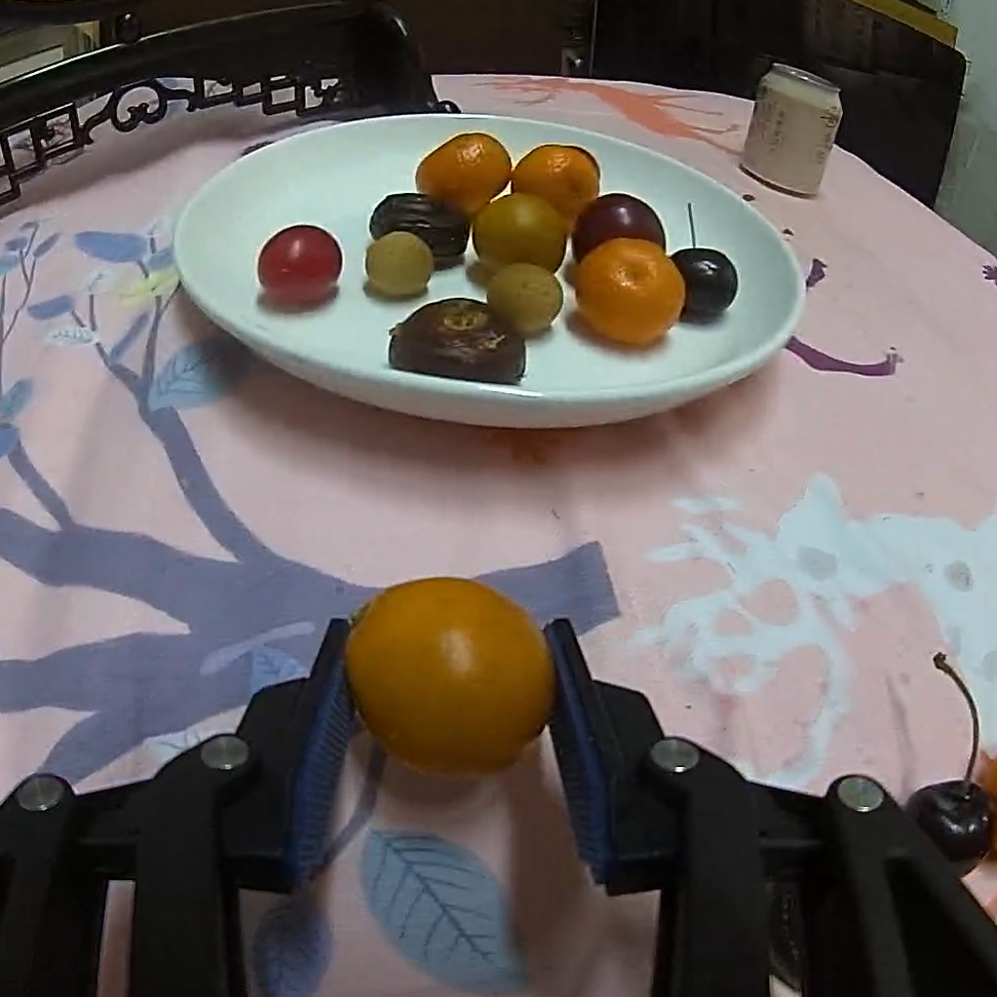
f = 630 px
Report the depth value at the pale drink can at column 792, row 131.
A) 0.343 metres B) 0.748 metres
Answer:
A
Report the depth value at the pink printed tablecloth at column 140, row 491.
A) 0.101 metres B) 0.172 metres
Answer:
B
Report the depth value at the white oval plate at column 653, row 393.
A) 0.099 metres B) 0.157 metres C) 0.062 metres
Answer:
B
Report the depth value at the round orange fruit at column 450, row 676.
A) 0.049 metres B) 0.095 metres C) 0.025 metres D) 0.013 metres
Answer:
B
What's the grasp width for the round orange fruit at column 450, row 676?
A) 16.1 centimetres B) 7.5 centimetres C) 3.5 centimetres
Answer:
C
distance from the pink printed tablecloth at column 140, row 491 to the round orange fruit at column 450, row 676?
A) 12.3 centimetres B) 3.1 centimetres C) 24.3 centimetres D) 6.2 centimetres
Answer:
A
